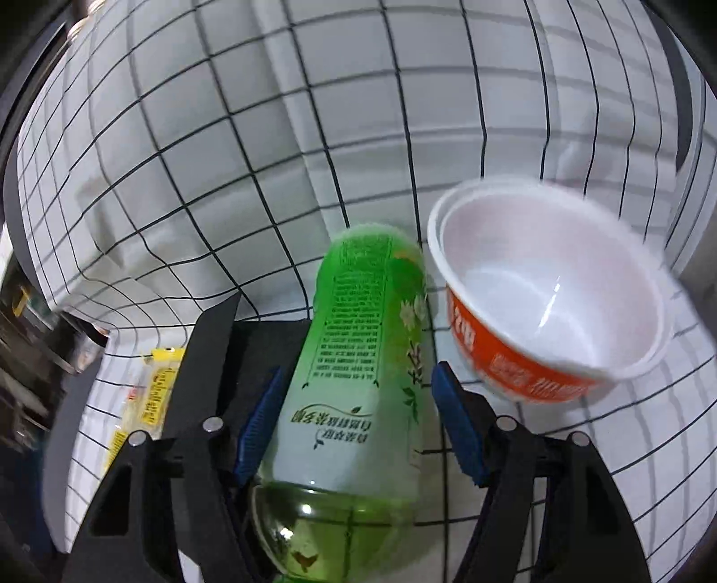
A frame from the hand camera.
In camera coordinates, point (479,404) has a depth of 8 centimetres.
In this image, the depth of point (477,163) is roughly 14 centimetres.
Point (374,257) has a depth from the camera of 13 centimetres.
